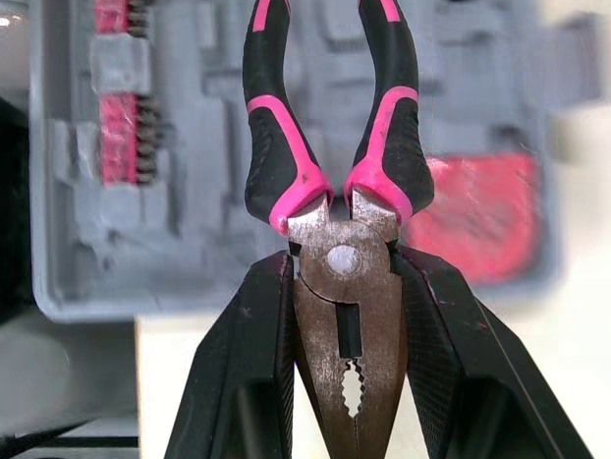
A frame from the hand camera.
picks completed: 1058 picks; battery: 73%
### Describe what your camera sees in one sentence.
A black gripper is holding a pair of worn metal pliers with pink and black handles, above a grey moulded tool case with a red item and a row of small bits in it.

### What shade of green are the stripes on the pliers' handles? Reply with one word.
Pink

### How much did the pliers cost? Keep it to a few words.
Can't tell from the photo.

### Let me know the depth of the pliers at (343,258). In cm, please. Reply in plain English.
Estimated at 9 cm.

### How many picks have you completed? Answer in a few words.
1058 picks

